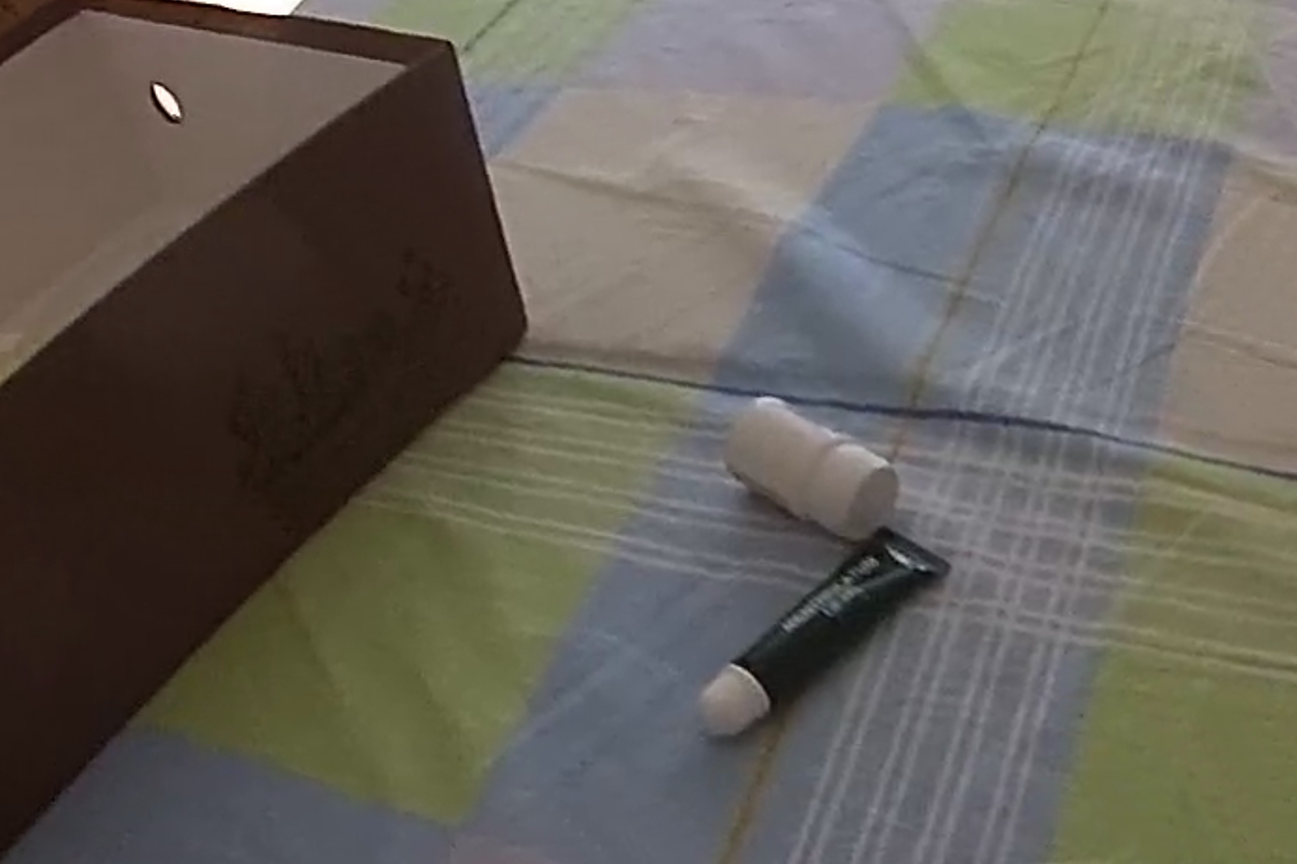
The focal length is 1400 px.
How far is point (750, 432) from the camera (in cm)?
40.4
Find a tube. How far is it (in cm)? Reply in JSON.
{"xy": [883, 574], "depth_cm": 38.5}
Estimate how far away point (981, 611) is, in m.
0.381
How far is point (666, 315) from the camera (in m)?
0.478
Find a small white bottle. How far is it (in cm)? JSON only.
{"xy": [810, 473], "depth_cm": 39.3}
